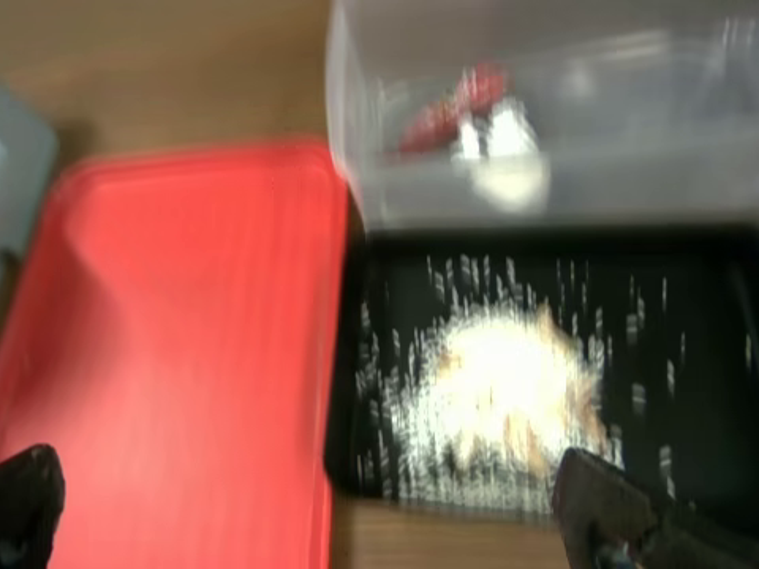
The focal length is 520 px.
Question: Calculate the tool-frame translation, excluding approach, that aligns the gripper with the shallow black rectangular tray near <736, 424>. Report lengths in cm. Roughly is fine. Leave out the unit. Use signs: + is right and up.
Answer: 25, -13

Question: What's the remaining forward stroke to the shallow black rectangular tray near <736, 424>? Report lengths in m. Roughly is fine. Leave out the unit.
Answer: 0.17

